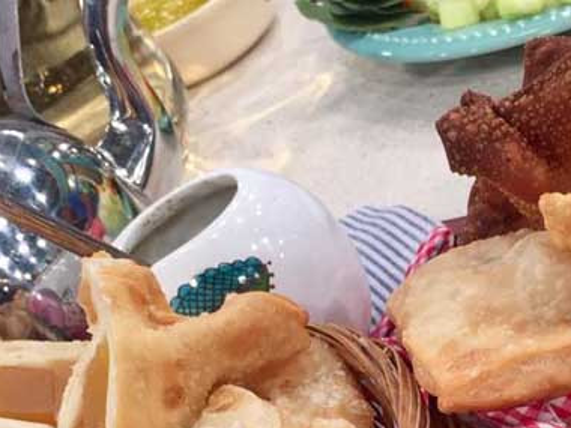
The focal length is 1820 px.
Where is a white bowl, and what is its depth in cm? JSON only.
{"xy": [254, 239], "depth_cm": 58.5}
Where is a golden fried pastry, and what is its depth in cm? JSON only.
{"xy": [140, 418], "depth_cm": 49.0}
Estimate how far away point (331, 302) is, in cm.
60.4
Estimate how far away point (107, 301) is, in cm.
50.3
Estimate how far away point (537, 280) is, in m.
0.50
